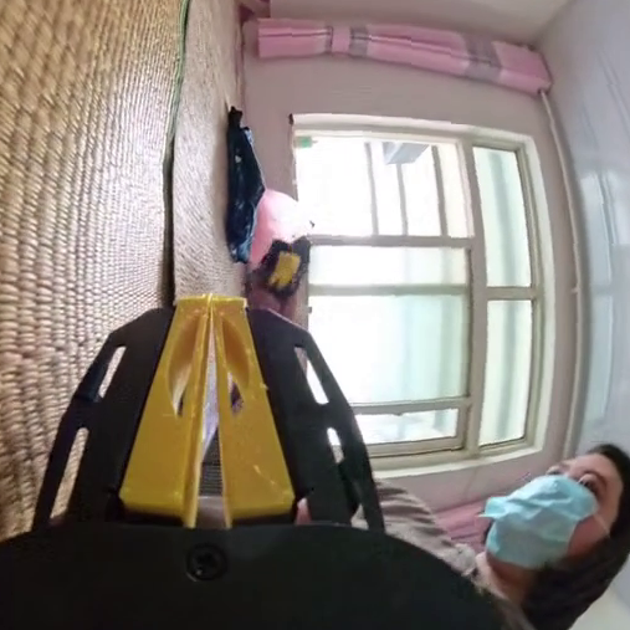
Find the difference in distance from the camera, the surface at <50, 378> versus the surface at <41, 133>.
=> 2.5 cm more distance.
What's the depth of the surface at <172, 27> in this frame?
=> The camera is 31.7 cm from the surface at <172, 27>.
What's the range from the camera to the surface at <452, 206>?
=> I'd say 224.8 cm.
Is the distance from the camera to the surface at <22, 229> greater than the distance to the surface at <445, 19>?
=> Nope
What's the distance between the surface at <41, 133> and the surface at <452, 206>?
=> Roughly 246.4 cm in a straight line.
